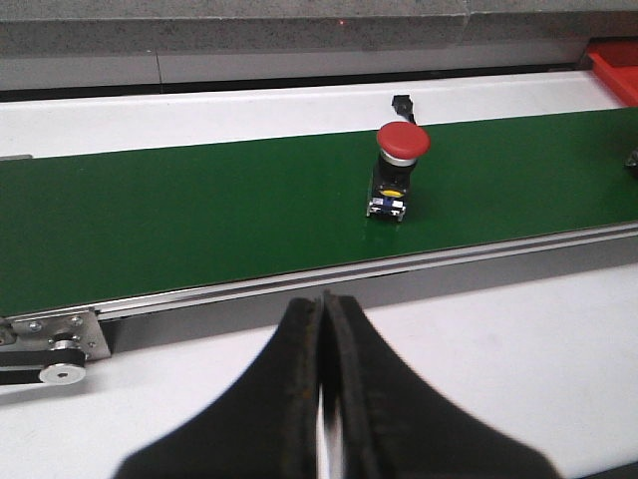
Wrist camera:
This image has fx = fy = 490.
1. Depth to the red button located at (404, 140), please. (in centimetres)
34.2 centimetres
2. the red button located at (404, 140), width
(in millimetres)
37 millimetres
